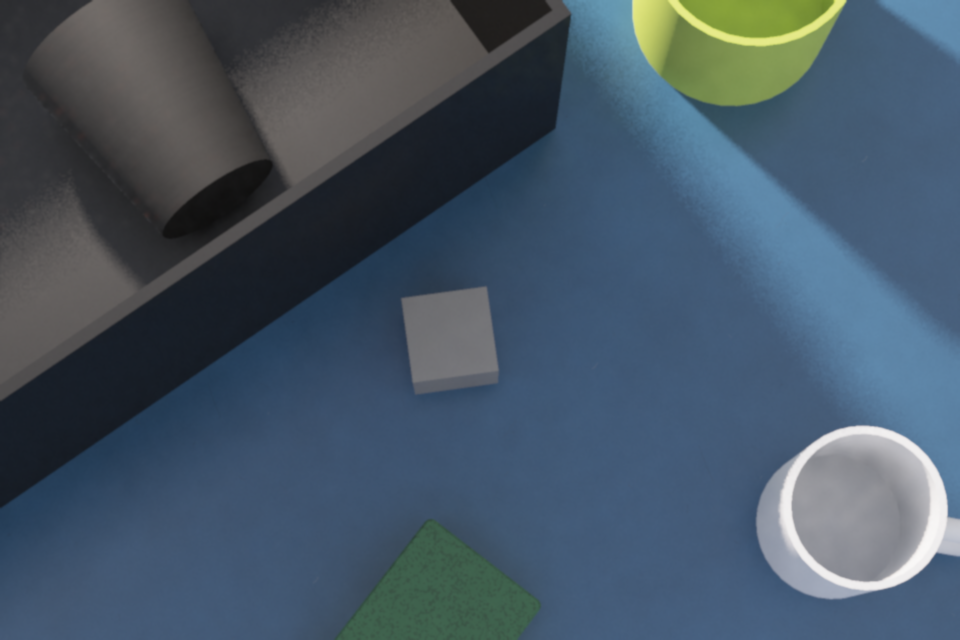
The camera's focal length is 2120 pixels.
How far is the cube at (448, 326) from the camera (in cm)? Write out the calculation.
True size: about 4.5 cm
Edge pixels: (444, 292), (457, 388)
Apparent size = sqrt((457 - 444)^2 + (388 - 292)^2) = 97 px
Distance from the camera = focal length * true size / apparent size = 2120 * 4.5 / 97 = 98.4 cm
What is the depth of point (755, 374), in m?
0.964
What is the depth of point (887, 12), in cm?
99.3
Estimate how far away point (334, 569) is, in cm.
94.9
